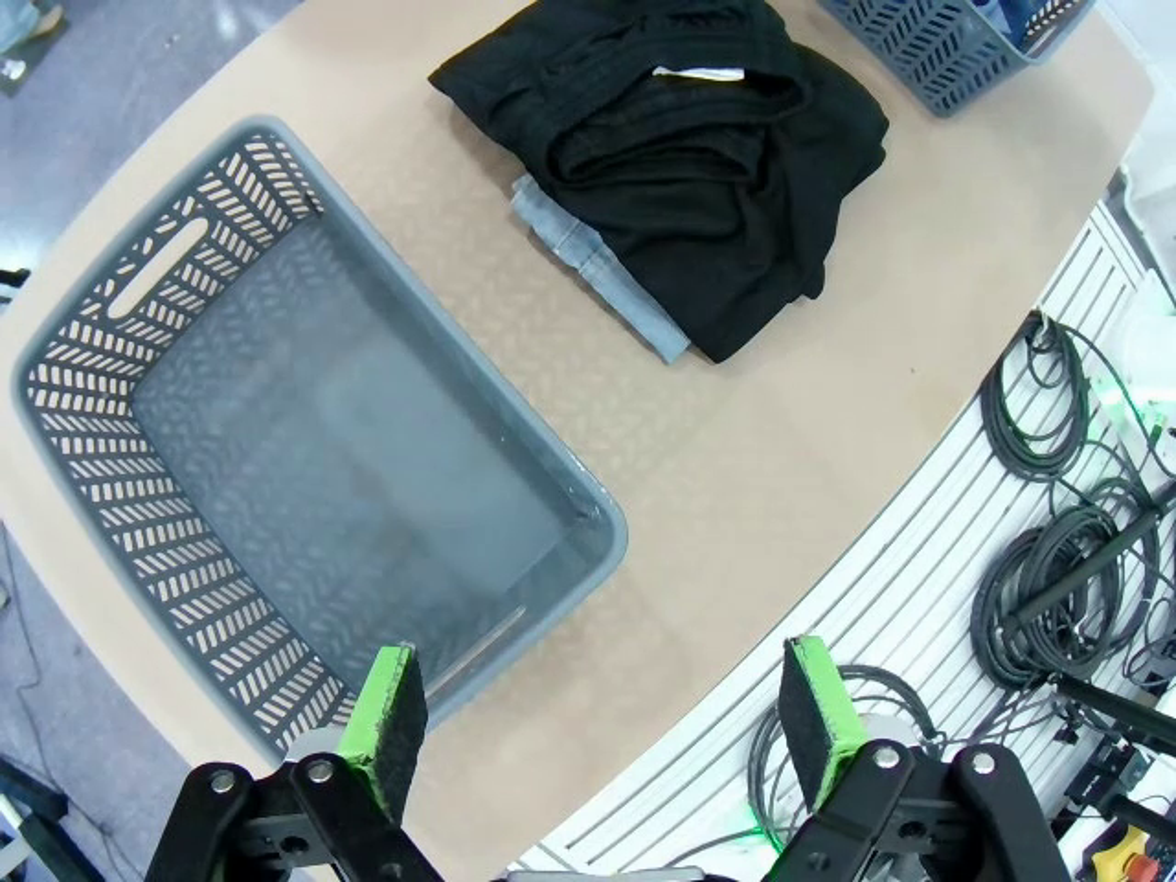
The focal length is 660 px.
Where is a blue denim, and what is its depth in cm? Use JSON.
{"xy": [570, 237], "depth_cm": 40.6}
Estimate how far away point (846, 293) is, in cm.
44.7
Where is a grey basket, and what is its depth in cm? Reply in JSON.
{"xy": [304, 467], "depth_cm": 41.0}
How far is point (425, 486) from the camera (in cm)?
41.7
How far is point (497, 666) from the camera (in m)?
0.293
